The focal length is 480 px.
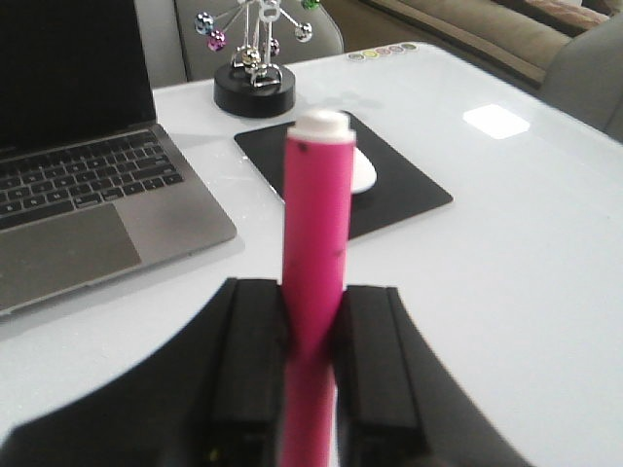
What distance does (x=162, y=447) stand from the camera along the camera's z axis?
0.063 m

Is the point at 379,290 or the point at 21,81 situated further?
the point at 21,81

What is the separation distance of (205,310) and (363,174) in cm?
40.0

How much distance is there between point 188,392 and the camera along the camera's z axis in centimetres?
7.4

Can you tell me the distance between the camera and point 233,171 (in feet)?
1.662

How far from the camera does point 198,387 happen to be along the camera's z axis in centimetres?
7.6

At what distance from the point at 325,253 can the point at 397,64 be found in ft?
2.332

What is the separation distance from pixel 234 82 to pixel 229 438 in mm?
565

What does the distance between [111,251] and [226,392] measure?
13.69 inches

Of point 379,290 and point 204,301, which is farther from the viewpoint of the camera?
point 204,301

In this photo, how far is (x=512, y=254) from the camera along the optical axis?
445 millimetres

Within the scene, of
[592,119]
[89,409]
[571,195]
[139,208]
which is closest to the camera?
[89,409]

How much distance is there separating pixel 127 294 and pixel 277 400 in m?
0.320

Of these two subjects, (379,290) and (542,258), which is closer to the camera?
(379,290)

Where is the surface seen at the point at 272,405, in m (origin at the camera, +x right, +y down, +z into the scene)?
(-0.006, 0.031, 0.077)

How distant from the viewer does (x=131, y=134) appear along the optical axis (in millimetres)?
524

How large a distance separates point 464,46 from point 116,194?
3.330ft

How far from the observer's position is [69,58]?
0.472m

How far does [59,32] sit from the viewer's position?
45.7 centimetres

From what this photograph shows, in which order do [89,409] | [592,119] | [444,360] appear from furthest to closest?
[592,119] → [444,360] → [89,409]

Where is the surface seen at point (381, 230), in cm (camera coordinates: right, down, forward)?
(6.6, 1.7, 45.5)

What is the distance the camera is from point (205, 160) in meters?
0.517

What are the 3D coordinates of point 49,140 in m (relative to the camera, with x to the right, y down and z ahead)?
(-0.271, -0.073, 0.496)
